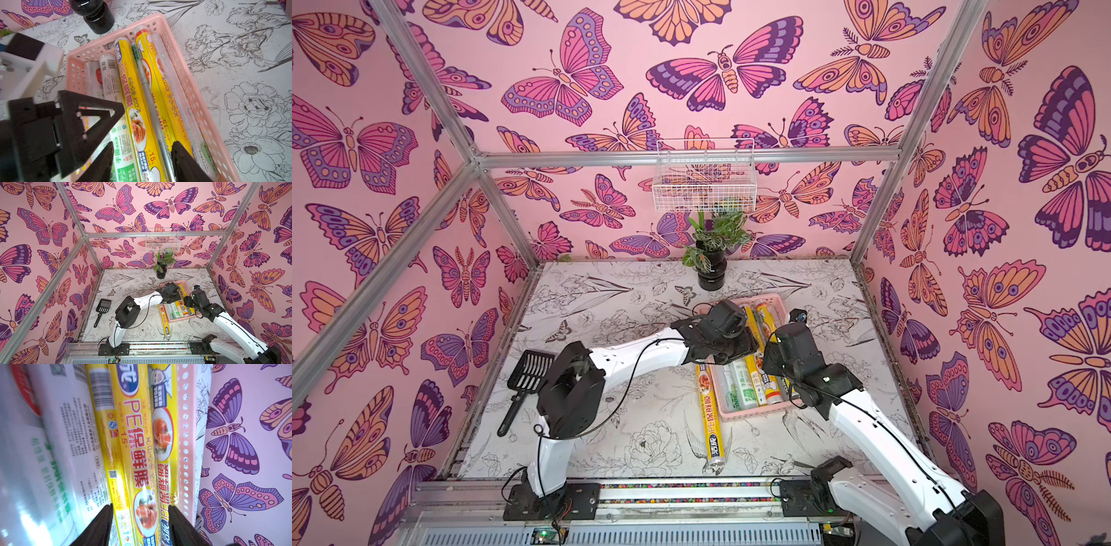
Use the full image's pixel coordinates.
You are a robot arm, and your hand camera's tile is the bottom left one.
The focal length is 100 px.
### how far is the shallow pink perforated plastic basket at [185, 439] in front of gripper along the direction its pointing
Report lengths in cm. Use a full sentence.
Moving straight along its axis, the tool tip reaches the level of the shallow pink perforated plastic basket at [185, 439] after 9.1 cm.

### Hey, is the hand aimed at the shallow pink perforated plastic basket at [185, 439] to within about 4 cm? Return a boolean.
false

